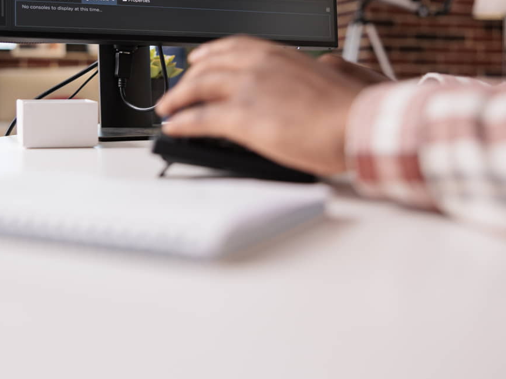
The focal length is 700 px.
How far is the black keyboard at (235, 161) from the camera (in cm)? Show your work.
Opposite edges: (152, 153), (316, 177)
Real size: about 11.8 cm
Apparent size = sqrt((316 - 152)^2 + (177 - 153)^2) = 166 px
Depth = focal length * real size / apparent size = 700 * 11.8 / 166 = 49.8 cm
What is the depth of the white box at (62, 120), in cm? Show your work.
Opposite edges: (16, 125), (98, 123)
Real size: about 9.5 cm
Apparent size = sqrt((98 - 16)^2 + (125 - 123)^2) = 82 px
Depth = focal length * real size / apparent size = 700 * 9.5 / 82 = 81.1 cm
